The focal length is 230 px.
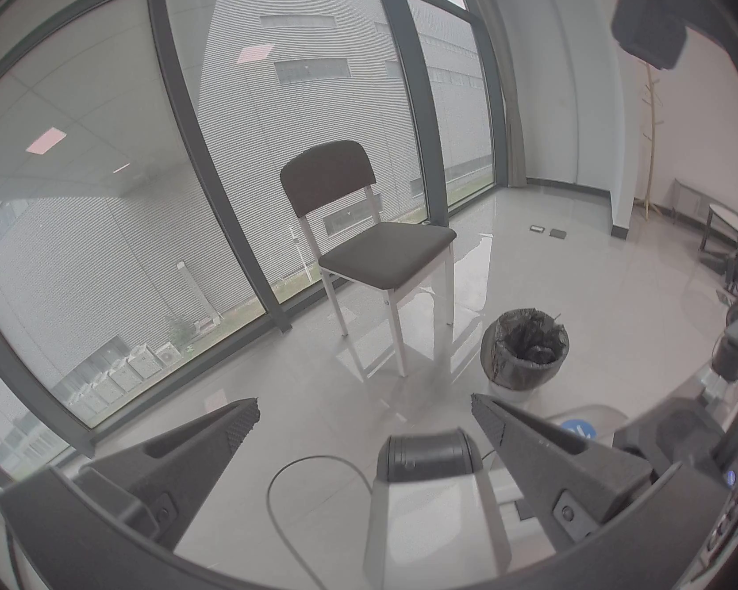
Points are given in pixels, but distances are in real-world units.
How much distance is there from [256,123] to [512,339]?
4.607 feet

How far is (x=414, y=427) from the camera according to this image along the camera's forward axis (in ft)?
2.237

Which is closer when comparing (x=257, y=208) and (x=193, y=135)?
(x=193, y=135)

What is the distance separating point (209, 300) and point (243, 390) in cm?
47.8

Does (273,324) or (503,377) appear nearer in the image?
(503,377)

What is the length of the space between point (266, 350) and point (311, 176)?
0.859m

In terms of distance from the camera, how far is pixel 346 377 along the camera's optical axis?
89.7cm

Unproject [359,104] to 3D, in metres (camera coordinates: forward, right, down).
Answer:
(1.146, -0.046, -1.170)

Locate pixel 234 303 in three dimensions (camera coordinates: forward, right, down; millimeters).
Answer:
(1098, -709, 50)

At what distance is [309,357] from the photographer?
3.326 feet

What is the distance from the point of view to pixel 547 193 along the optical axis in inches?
83.90

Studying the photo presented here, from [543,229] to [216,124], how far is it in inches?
86.85

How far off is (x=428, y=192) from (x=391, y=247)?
127.7cm

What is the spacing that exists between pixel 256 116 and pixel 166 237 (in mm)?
708

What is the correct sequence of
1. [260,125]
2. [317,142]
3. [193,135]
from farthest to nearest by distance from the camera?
[317,142] > [260,125] > [193,135]

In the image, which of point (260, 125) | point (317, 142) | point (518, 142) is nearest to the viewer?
point (260, 125)

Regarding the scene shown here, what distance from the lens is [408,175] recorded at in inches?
62.89

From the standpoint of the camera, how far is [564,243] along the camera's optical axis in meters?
1.293

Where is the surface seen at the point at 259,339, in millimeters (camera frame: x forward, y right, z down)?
(1174, -599, 247)

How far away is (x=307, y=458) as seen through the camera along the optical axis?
2.131 ft

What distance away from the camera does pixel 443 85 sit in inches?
57.79

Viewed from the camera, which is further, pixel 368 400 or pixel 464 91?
pixel 464 91

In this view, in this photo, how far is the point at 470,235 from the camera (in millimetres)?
1635
